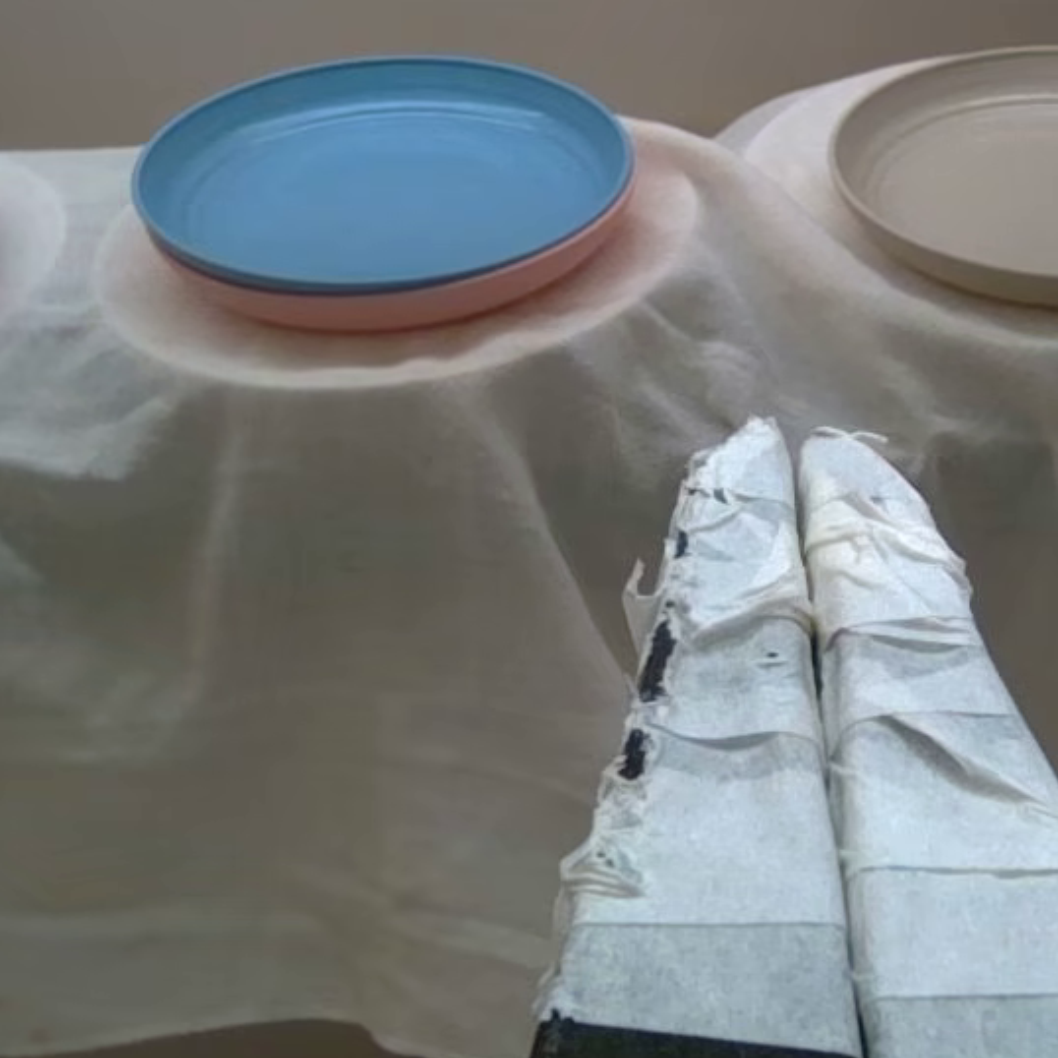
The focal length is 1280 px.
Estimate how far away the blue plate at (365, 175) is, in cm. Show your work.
Real size: about 19.9 cm
Endpoints: (136, 203), (628, 145)
Apparent size = sqrt((628 - 136)^2 + (203 - 145)^2) = 495 px
Distance from the camera = focal length * real size / apparent size = 1280 * 19.9 / 495 = 51.5 cm
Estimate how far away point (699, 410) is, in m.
0.47
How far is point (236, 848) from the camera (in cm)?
46.0
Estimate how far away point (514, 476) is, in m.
0.45
